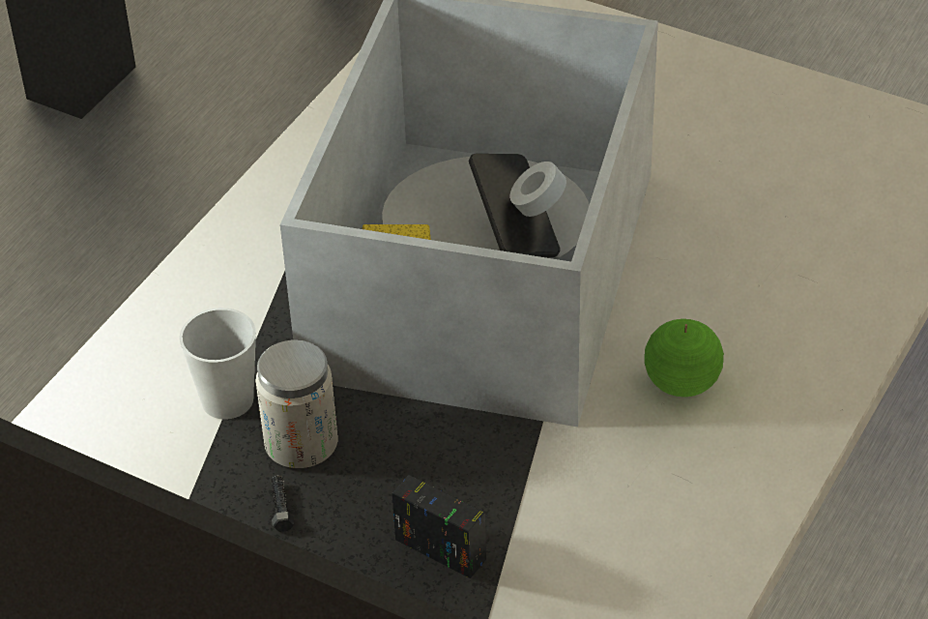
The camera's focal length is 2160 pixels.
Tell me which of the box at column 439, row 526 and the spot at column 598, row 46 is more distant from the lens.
spot at column 598, row 46
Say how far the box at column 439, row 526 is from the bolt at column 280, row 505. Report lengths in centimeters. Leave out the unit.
18
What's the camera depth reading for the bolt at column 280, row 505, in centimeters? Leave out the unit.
213
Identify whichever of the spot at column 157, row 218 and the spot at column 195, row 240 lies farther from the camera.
spot at column 157, row 218
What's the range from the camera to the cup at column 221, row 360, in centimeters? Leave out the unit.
215
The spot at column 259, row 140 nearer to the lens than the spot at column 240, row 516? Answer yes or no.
No
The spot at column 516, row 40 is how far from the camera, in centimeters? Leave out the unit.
238
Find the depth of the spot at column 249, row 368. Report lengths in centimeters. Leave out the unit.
219
